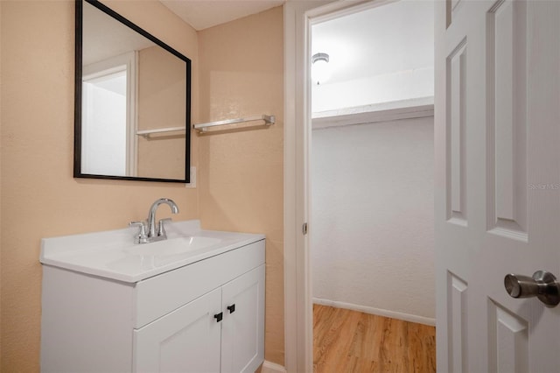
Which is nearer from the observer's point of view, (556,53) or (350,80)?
(556,53)

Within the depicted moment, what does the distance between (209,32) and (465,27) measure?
1520 mm

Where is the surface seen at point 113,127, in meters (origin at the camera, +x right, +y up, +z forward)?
(-0.81, 0.29, 1.26)

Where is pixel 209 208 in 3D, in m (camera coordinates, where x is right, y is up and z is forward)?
(-0.47, -0.15, 1.73)

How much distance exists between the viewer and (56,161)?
1.06 metres

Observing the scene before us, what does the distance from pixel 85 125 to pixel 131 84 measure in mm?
338

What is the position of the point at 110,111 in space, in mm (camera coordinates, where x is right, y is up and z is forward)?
(-819, 362, 1257)

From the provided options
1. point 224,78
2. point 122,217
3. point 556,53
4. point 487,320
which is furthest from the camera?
point 224,78

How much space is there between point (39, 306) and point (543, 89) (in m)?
1.68

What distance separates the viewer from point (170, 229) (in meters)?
1.52

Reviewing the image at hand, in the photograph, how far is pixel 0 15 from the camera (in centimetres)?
91

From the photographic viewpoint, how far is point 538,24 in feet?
1.69

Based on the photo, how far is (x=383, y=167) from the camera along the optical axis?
7.86 ft

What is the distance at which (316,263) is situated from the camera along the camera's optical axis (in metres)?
2.66

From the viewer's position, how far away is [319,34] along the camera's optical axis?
1.78 metres

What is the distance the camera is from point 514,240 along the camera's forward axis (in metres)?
0.57

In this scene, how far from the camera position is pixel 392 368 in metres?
1.68

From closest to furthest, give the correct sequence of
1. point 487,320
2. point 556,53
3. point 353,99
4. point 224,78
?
point 556,53, point 487,320, point 224,78, point 353,99

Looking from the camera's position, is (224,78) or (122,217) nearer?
(122,217)

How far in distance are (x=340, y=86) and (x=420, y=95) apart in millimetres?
715

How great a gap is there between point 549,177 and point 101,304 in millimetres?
1219

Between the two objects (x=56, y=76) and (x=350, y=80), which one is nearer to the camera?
(x=56, y=76)

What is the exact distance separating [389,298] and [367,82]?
1.99 m
